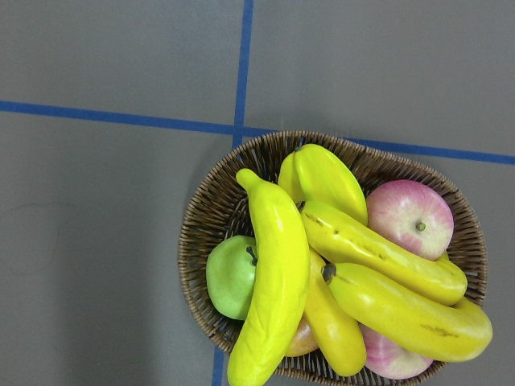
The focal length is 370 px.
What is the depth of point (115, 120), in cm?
37.7
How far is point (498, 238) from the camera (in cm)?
42.3
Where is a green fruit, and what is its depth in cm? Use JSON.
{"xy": [231, 261], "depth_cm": 31.4}
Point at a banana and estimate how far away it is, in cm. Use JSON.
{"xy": [442, 333], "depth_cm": 28.0}
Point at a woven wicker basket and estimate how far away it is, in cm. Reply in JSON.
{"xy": [217, 211], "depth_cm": 36.9}
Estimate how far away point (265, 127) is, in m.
0.40
